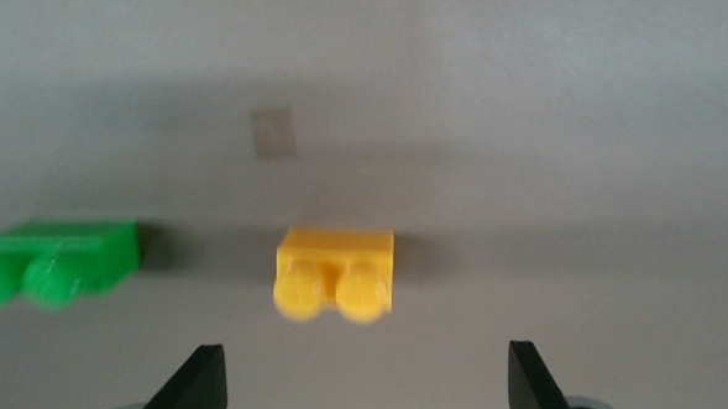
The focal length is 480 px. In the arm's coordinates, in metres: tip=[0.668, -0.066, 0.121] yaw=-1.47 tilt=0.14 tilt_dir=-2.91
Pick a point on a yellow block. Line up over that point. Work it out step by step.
Yellow block: pixel (333, 272)
Going straight down, the gripper lands at: (378, 225)
Gap right in the image: about -0.025 m
Gap up in the image: about -0.015 m
Image right, in the arm's axes = (cos(yaw), sin(yaw)) = (cos(-1.47), sin(-1.47)) = (0.101, -0.995)
Image up, in the arm's axes = (-sin(yaw), cos(yaw)) = (0.995, 0.101)
Move = gap right * image right + gap up * image up = -0.025 * (0.101, -0.995) + (-0.015) * (0.995, 0.101) = (-0.017, 0.023) m
Goal = tip + move = (0.668, -0.066) + (-0.017, 0.023) = (0.651, -0.043) m
Distance to move = sqrt((-0.017)^2 + 0.023^2) = 0.029 m
Lined up before moving (within 0.02 m)? 0.029 >= 0.02, so no
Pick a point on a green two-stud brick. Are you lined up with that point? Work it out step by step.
Green two-stud brick: pixel (68, 260)
Going straight down, the gripper lands at: (378, 225)
Gap right in the image: about -0.156 m
Gap up in the image: about 0.003 m
Image right, in the arm's axes = (cos(yaw), sin(yaw)) = (cos(-1.47), sin(-1.47)) = (0.101, -0.995)
Image up, in the arm's axes = (-sin(yaw), cos(yaw)) = (0.995, 0.101)
Move = gap right * image right + gap up * image up = -0.156 * (0.101, -0.995) + 0.003 * (0.995, 0.101) = (-0.013, 0.156) m
Goal = tip + move = (0.668, -0.066) + (-0.013, 0.156) = (0.655, 0.090) m
Distance to move = sqrt((-0.013)^2 + 0.156^2) = 0.157 m
Lined up (within 0.02 m)? 0.157 >= 0.02, so no
